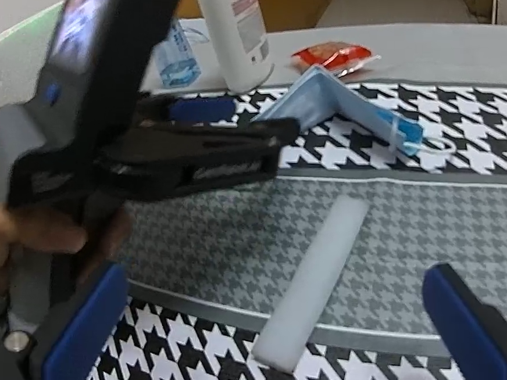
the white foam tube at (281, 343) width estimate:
2.1 centimeters
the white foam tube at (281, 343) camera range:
15.3 centimeters
